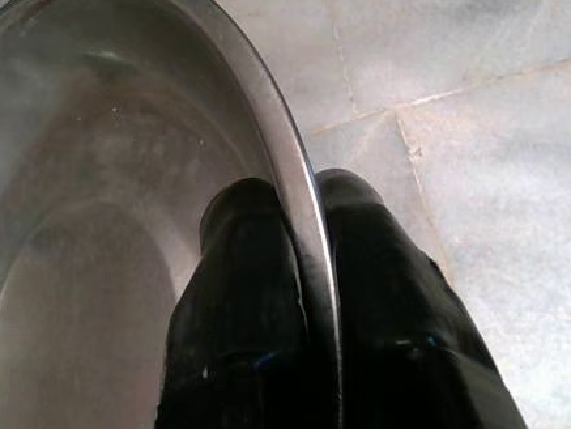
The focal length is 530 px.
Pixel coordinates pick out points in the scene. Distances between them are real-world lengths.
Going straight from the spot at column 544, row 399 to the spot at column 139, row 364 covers 62.8cm.
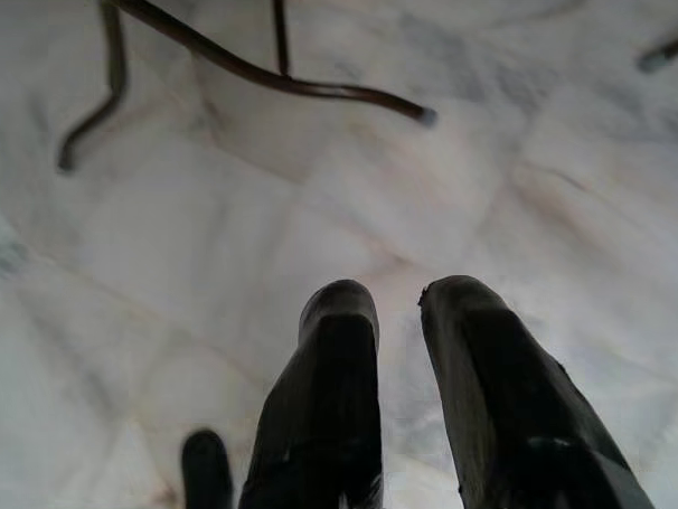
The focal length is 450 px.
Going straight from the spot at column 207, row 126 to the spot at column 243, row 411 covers 49.2cm.
